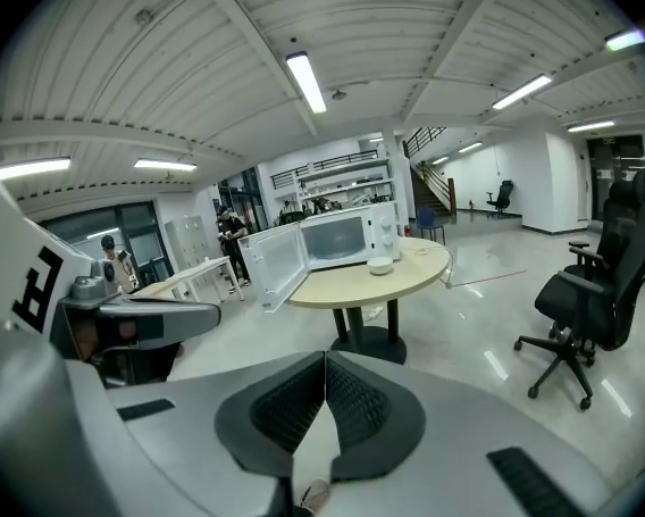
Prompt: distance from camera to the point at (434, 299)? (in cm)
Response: about 152.9 centimetres

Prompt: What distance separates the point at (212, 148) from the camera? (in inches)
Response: about 110.1 inches

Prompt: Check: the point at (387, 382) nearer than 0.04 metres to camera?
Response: nope

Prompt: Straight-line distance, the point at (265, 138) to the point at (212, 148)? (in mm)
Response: about 1074 millimetres

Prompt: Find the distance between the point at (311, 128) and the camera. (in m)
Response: about 2.906 metres

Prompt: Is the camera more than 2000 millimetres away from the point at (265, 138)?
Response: yep

